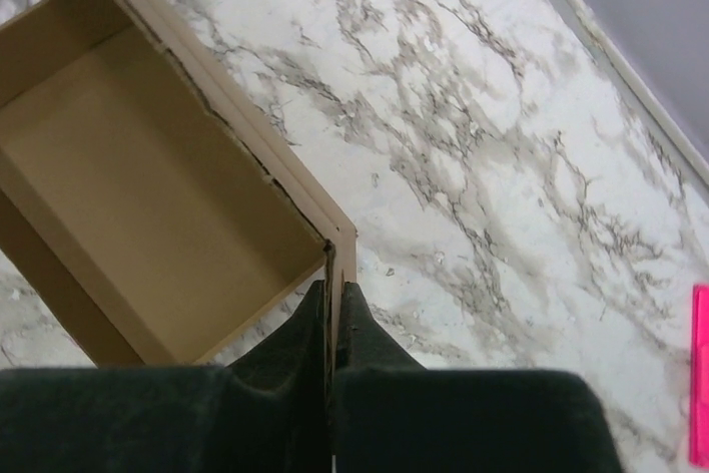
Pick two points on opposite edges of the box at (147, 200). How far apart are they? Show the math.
Real size ≈ 26.5 cm
Opposite edges: (4, 25), (249, 325)
Size in the image = √((249 − 4)² + (325 − 25)²) = 387 px
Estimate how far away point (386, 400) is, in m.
0.031
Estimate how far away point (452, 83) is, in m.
0.392
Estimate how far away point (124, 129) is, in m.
0.343
